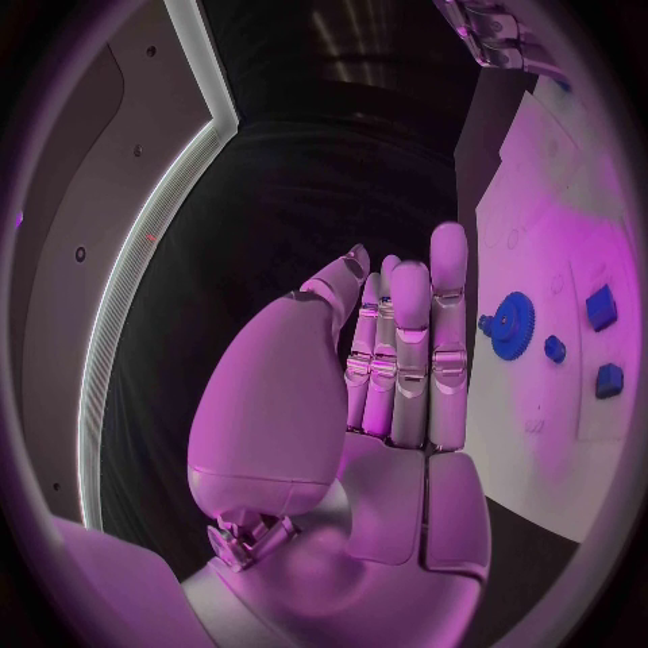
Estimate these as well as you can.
Query: Which has the larger depth value, the spot at pixel <346, 159> or the spot at pixel <281, 142>?
Result: The spot at pixel <281, 142>.
Query: The spot at pixel <195, 273> — depth? I need it in centimetres.
Result: 75.7 cm.
Query: How much larger is the depth of the spot at pixel <413, 158> than that of the spot at pixel <473, 446>? I need it in centimetres.
Result: 46.9 cm.
